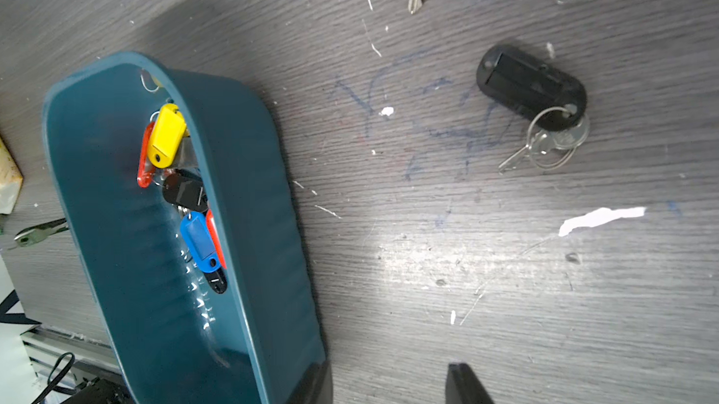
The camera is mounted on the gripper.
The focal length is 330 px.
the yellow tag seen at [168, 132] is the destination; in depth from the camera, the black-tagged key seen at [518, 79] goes farther
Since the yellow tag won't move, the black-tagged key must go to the left in the image to meet it.
